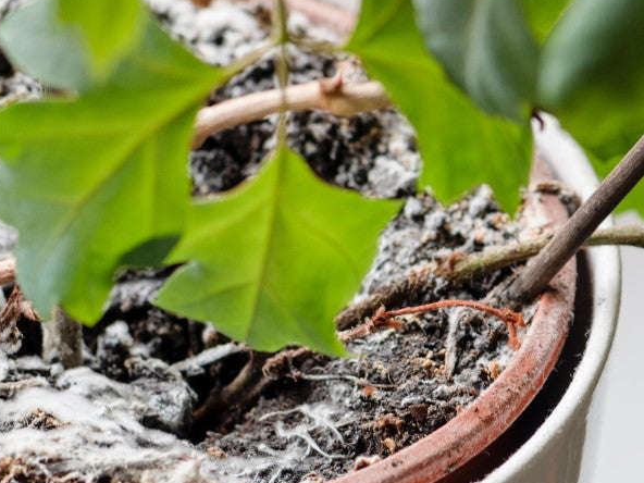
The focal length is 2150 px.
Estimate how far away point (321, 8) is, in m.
0.359
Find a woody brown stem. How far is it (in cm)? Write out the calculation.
Pixel: (292, 102)
Endpoints: (194, 119), (386, 89)
Apparent span = √((386 - 194)² + (119 - 89)²) = 194 px
True span ≈ 2.7 cm
Distance = focal length × true span / apparent span = 2150 × 2.7 / 194 = 29.9 cm
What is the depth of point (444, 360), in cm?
31.0
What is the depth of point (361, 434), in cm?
29.9
